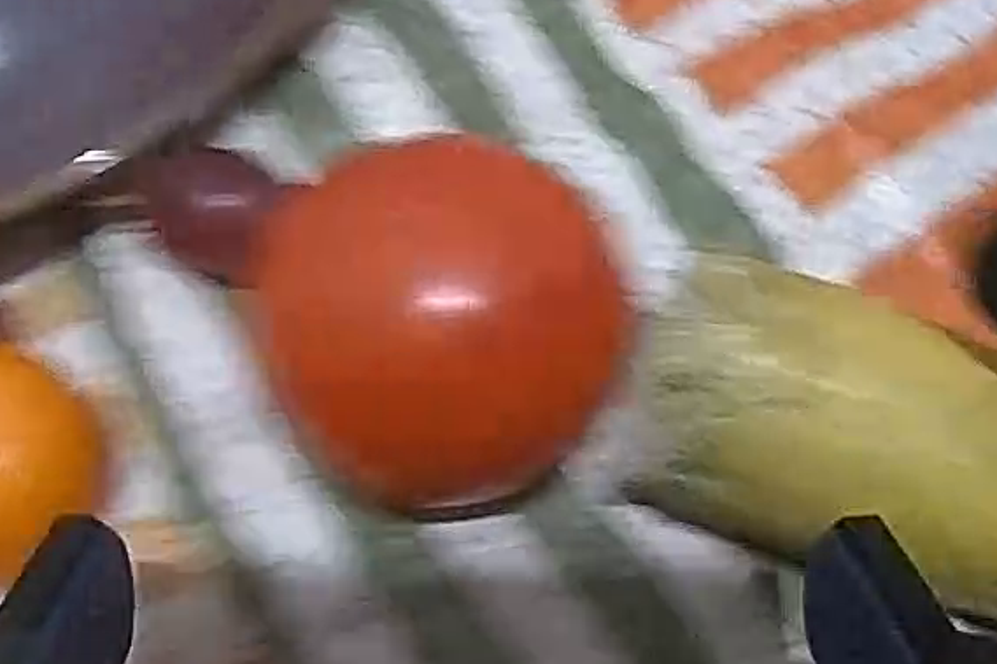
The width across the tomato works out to 1.8 inches.
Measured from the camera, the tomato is 4.9 inches away.
